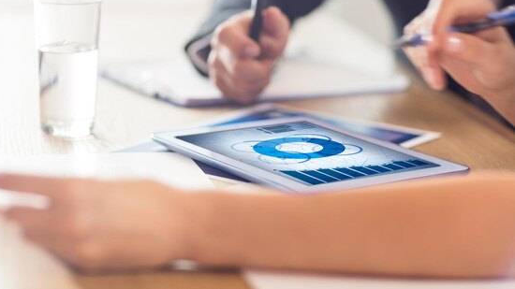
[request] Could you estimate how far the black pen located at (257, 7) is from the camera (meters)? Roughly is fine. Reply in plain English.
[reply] The black pen located at (257, 7) lies at roughly 1.27 m from the camera.
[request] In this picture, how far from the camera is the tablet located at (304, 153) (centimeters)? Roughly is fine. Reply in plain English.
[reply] In camera coordinates, the tablet located at (304, 153) has a depth of 105 cm.
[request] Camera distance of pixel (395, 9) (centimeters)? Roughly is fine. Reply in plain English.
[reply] Looking through the camera, pixel (395, 9) is about 162 cm away.
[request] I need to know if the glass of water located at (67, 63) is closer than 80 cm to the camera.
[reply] No
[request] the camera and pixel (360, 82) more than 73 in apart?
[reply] No
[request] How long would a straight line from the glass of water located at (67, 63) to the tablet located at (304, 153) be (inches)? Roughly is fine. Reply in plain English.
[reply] The segment joining the glass of water located at (67, 63) and the tablet located at (304, 153) has a length of 9 in.
